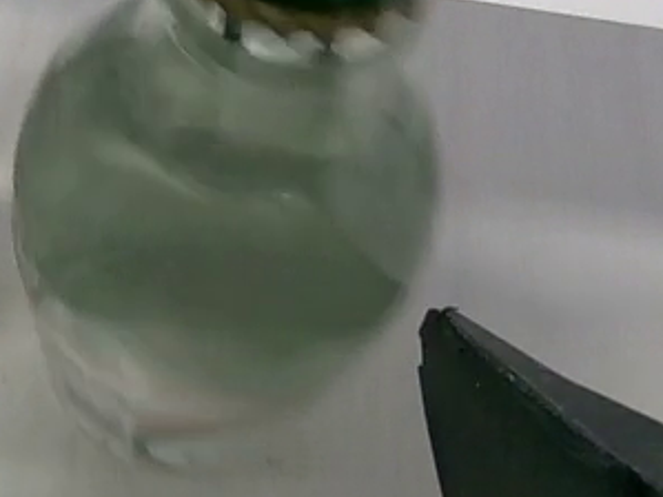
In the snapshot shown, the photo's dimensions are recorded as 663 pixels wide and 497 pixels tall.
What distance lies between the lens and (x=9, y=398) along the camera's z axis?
0.684 feet

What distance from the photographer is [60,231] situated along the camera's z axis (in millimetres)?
120

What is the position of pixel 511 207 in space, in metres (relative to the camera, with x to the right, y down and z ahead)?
(0.052, -0.012, 0.262)

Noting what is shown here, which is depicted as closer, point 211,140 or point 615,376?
point 211,140

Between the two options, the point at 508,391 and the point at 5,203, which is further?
the point at 5,203

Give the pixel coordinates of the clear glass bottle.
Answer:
(225,216)

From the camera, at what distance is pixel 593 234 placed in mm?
265

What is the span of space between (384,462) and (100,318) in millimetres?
119

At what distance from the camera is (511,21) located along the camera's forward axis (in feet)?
0.95

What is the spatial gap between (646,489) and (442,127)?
0.20m

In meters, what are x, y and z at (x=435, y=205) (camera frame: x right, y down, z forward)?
(0.029, -0.013, 0.256)

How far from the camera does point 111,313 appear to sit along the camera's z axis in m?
0.12

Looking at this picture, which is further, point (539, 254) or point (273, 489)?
point (539, 254)

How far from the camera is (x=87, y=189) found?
114 mm

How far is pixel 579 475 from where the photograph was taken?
90 millimetres

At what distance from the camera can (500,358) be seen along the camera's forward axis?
12.0cm

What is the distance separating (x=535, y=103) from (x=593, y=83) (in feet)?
0.07

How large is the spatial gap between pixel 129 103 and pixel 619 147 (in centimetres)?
20.9
